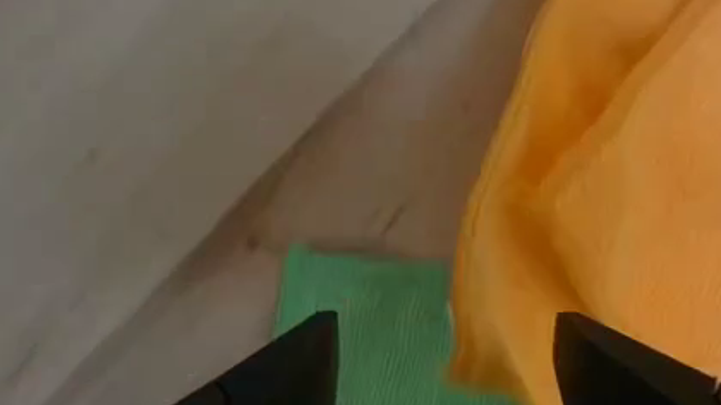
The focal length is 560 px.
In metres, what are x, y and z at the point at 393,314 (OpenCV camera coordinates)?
(0.009, 0.029, 0.141)

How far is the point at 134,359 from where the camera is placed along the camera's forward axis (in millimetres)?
138

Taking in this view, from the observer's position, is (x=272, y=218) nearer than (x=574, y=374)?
No

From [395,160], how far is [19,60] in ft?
0.270

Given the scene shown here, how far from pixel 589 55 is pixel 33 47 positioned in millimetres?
125

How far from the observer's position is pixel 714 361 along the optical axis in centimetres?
14.8

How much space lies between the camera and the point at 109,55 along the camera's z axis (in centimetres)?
12.3

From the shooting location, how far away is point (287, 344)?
8.4 cm

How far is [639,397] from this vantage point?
2.77 inches

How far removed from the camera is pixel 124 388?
5.48 inches

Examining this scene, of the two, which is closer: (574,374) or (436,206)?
(574,374)

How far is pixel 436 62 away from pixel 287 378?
0.294ft

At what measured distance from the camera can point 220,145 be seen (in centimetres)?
13.1

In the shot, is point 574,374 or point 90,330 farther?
point 90,330

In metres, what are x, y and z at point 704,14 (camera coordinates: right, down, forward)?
(0.088, -0.048, 0.137)

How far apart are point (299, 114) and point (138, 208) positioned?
4.3 centimetres

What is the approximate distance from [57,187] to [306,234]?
0.181 feet

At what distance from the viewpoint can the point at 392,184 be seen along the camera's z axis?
14.0 centimetres

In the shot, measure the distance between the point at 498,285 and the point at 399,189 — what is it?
1.36 inches

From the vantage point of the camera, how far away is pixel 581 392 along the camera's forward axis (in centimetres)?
8.7

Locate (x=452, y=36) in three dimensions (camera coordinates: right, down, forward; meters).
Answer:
(0.022, -0.040, 0.135)
